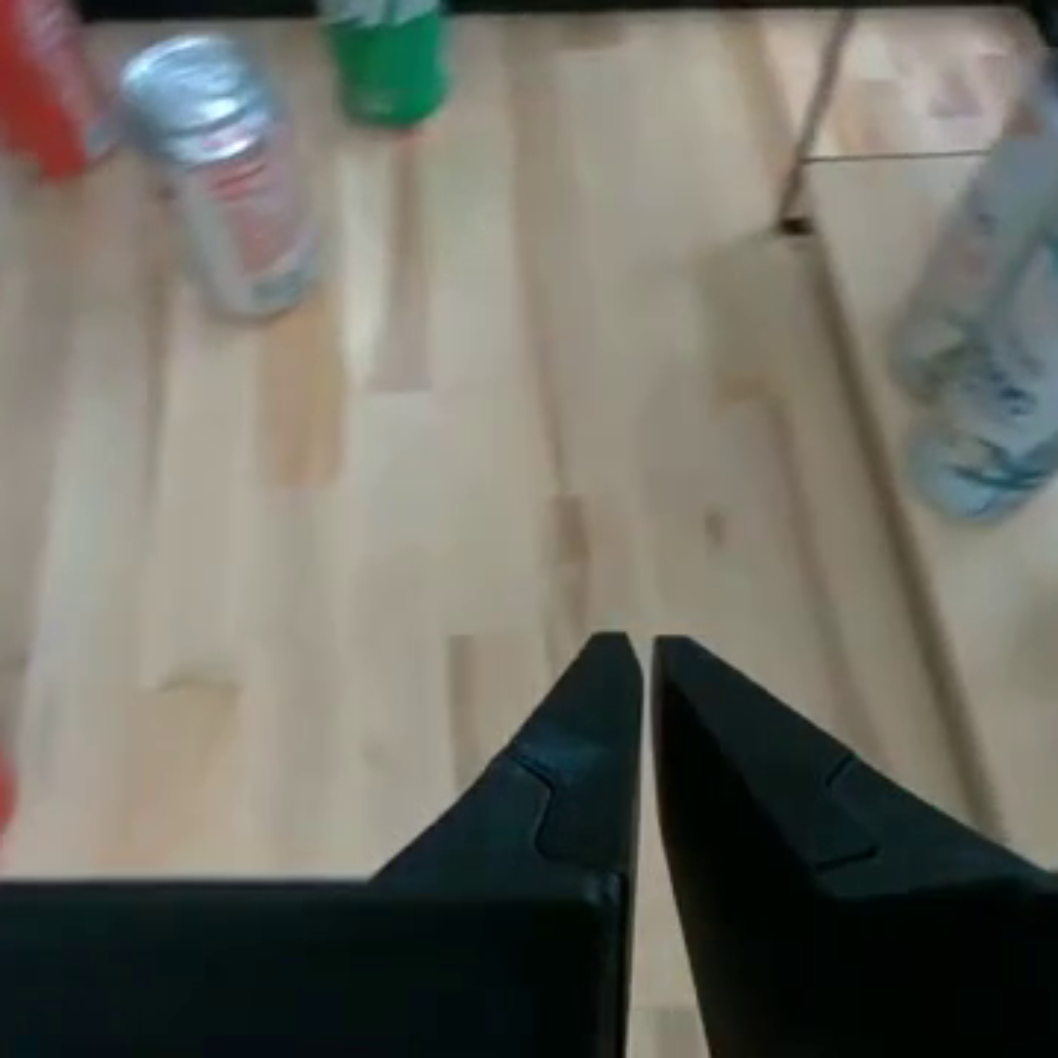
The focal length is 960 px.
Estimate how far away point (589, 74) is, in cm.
58.3
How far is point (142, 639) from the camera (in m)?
0.411
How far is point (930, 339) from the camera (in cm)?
40.7
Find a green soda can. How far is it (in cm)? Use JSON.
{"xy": [386, 83], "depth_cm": 51.9}
